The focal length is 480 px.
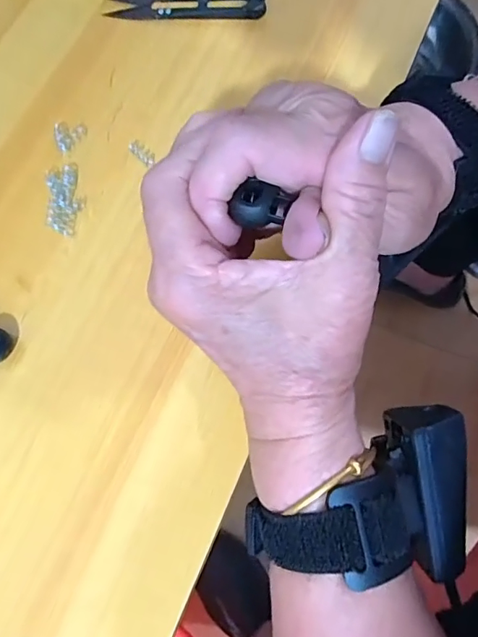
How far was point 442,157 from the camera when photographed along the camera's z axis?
0.608 ft

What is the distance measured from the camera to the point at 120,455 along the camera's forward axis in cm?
23.4

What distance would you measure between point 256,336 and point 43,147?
0.198 meters

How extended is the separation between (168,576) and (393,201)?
18.2cm

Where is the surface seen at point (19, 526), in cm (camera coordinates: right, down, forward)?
(-9.7, 9.3, 22.7)

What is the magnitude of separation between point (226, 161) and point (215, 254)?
2.9 centimetres

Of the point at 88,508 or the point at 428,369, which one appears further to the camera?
the point at 428,369

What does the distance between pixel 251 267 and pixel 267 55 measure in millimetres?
197

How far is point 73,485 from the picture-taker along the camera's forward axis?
0.232 m

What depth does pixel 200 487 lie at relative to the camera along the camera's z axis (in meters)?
0.225

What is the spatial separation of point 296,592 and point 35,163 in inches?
9.93

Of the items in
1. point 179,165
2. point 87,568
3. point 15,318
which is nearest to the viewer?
point 179,165

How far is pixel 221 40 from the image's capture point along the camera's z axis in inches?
11.60

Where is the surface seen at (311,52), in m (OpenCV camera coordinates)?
(0.045, -0.164, 0.288)

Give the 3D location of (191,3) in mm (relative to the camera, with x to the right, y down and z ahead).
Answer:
(-29, -199, 300)

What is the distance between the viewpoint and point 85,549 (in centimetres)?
22.2

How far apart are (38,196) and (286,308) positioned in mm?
184

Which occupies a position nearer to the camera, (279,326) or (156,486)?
(279,326)

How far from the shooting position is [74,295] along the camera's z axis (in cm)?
25.7

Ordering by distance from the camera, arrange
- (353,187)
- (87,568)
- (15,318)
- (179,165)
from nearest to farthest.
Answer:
1. (353,187)
2. (179,165)
3. (87,568)
4. (15,318)

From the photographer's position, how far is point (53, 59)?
301mm

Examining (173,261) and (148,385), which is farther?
(148,385)

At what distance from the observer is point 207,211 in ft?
0.506
